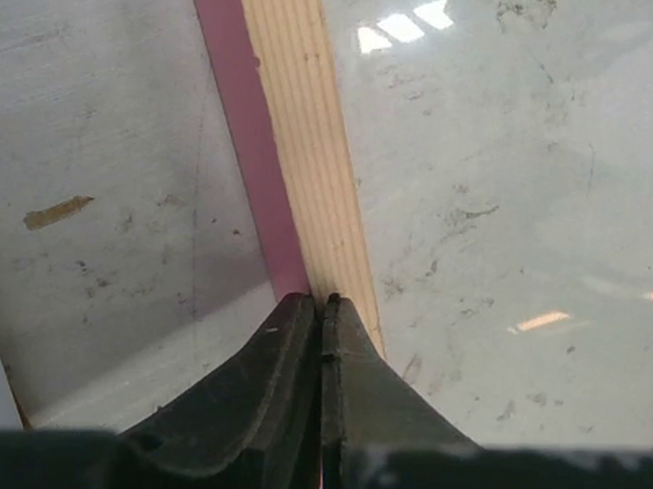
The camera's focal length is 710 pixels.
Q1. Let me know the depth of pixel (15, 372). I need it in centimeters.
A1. ~13.7 centimeters

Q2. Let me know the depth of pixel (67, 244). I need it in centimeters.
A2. ~13.4 centimeters

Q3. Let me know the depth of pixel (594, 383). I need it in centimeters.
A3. ~26.9 centimeters

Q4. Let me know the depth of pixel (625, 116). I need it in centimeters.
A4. ~21.7 centimeters

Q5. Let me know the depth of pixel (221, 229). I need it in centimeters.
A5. ~15.2 centimeters

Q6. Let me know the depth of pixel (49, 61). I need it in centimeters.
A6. ~12.0 centimeters

